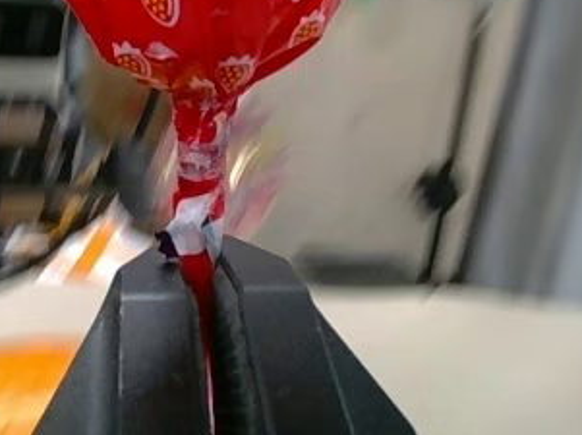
Pixel [155, 372] lies at roughly 6.8cm from the camera.
The depth of pixel [323, 416] is 6.7cm.
Depth comparison of pixel [263, 333] and pixel [223, 68]: the farther is pixel [223, 68].
Pixel [163, 37] is at a depth of 9.5cm.
The distance from the camera to pixel [22, 130] is 29.8cm.
